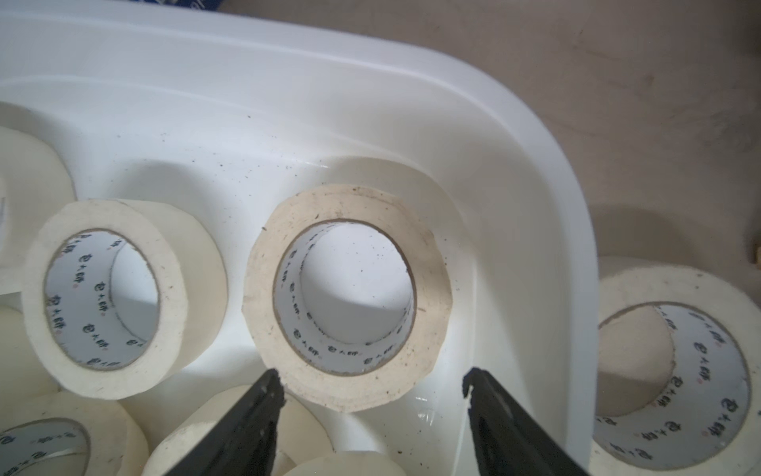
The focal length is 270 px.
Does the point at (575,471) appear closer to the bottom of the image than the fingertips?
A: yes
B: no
A
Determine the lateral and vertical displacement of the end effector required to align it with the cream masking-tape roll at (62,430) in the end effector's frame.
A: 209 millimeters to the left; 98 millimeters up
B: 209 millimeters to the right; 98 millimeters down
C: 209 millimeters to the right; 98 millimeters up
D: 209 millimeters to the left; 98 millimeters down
D
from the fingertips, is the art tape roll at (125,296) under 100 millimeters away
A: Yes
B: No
B
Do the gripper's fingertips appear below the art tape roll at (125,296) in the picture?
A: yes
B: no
A
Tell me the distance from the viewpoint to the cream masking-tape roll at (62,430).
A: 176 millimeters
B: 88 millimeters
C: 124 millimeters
A
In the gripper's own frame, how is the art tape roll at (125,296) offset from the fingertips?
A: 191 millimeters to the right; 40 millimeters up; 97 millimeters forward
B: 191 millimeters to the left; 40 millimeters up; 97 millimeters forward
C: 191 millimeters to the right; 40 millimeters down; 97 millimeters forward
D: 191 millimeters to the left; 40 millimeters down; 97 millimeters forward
D
